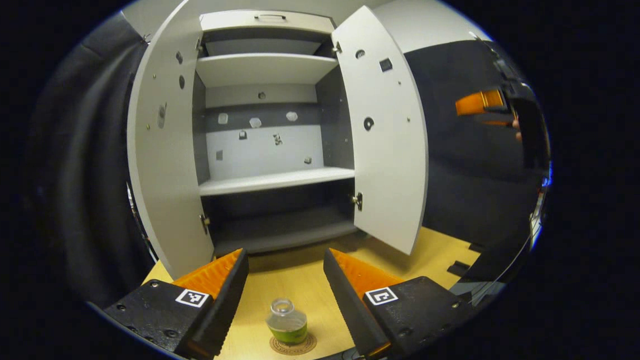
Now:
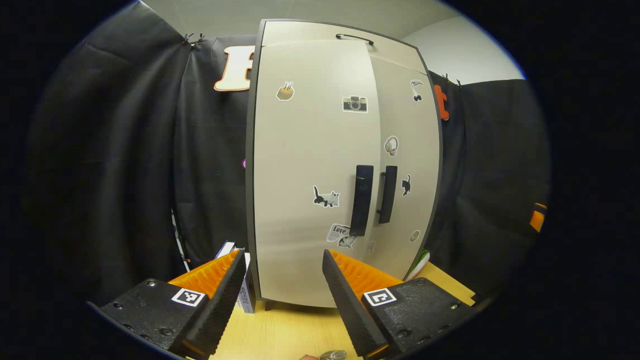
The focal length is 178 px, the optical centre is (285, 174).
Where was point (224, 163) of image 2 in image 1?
hidden
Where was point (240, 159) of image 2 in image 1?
hidden
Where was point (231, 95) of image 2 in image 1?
hidden
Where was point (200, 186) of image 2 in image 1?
hidden
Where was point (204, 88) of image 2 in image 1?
hidden
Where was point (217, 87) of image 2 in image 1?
hidden
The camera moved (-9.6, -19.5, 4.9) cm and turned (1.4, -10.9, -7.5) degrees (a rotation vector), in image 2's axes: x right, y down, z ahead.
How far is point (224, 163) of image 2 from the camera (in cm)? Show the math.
Same point in image 1: hidden, so can't triangulate
Estimated depth ≈ 75.2 cm
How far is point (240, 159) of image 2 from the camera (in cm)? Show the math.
Same point in image 1: hidden, so can't triangulate
Estimated depth ≈ 75.3 cm
